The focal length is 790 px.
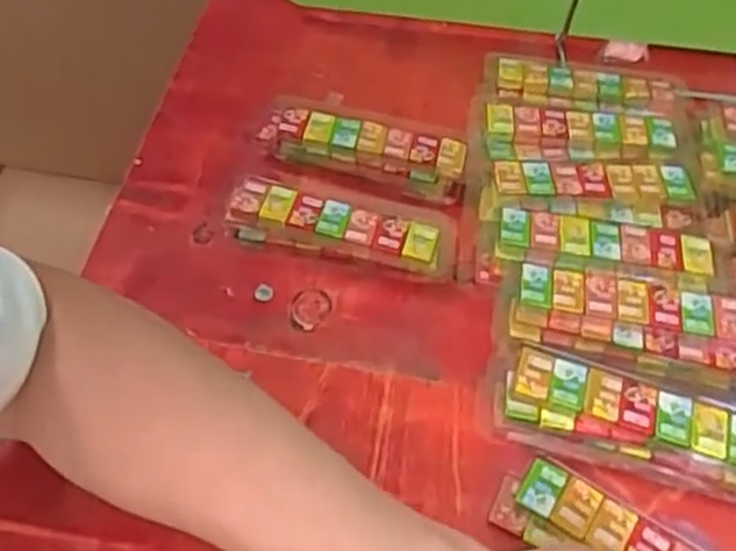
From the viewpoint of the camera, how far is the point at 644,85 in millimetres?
538

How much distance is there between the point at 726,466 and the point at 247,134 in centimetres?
34.0

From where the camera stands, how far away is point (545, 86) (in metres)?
0.539

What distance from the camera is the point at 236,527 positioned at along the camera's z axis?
0.980 feet

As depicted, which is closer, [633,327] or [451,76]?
[633,327]

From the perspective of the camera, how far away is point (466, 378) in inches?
16.87

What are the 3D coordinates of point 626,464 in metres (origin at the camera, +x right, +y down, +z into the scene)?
(0.126, 0.092, 0.397)

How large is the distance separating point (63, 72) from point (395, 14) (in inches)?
17.60

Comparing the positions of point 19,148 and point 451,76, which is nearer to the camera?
point 451,76

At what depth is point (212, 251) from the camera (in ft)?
1.518

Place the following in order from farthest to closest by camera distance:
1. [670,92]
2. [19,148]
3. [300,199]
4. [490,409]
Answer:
[19,148]
[670,92]
[300,199]
[490,409]

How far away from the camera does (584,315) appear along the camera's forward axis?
0.425 m

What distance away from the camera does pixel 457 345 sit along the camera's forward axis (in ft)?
1.448

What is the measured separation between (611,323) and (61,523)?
290 mm

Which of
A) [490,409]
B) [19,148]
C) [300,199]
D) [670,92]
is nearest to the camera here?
[490,409]

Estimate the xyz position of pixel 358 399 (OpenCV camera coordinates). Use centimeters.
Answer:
(-0.5, 6.4, 41.4)

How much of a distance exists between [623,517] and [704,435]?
5.6 centimetres

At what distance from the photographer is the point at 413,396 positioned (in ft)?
1.384

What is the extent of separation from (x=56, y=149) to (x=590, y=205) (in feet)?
2.291

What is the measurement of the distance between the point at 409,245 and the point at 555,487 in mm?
149

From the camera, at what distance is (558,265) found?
440 mm

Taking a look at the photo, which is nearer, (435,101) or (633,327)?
(633,327)

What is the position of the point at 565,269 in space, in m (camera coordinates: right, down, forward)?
(0.109, -0.004, 0.440)
